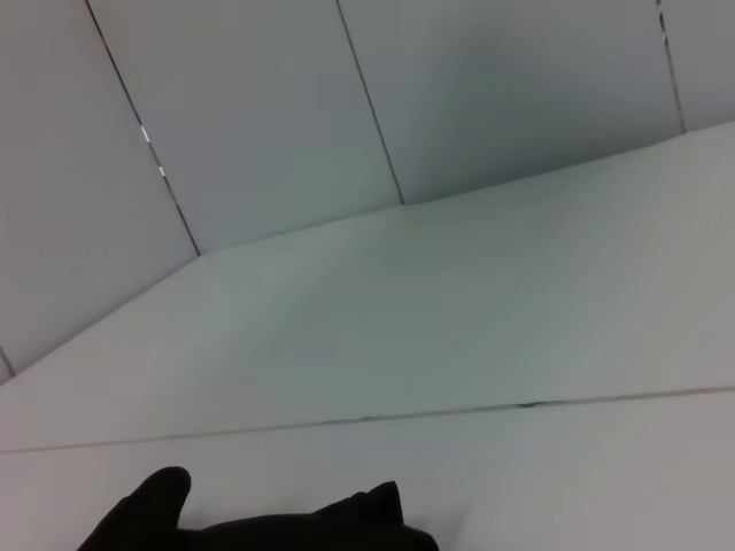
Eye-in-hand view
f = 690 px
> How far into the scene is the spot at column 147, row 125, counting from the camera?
1125 millimeters
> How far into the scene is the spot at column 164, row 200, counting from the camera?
1156 millimeters
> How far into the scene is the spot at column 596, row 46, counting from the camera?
843 millimeters
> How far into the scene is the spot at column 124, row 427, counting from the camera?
597 millimeters
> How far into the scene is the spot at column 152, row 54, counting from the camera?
1065 millimeters
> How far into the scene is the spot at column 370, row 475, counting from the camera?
398 millimeters
